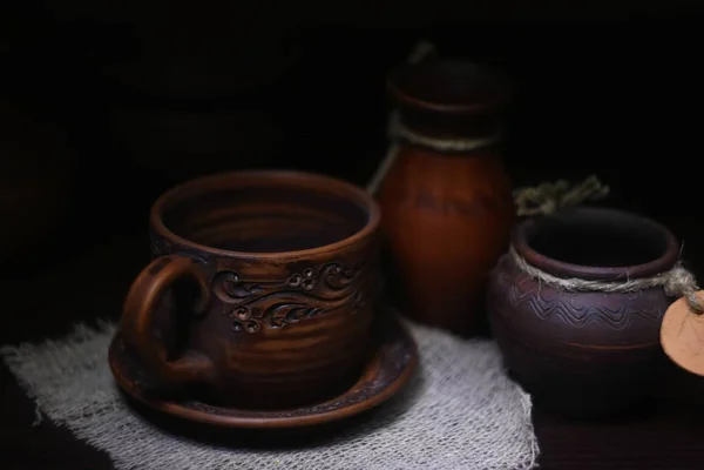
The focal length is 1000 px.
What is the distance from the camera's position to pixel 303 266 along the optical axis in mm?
615

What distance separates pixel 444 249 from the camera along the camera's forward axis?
0.74m

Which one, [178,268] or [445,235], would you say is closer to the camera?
[178,268]

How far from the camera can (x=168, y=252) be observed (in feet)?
2.06

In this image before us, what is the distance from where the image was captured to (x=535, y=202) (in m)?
0.73

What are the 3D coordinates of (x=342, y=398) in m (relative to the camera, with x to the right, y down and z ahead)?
(-0.01, 0.11, 0.65)

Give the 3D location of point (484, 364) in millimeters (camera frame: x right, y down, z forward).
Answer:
(98, 96, 736)

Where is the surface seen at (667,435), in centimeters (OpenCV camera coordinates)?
(21, 13, 66)

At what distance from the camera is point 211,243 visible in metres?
0.72

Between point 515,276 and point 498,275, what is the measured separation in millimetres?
20

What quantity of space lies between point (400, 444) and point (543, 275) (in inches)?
5.7

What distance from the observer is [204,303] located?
2.03 ft

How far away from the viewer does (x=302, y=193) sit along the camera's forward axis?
2.40 feet

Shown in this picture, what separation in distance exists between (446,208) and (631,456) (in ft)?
0.72

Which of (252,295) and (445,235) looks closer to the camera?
(252,295)

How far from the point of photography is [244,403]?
25.3 inches

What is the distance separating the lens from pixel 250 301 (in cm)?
61

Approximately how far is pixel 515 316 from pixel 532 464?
98 millimetres

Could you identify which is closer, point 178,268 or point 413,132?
point 178,268

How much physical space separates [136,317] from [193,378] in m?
0.06

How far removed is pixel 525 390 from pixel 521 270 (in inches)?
3.5
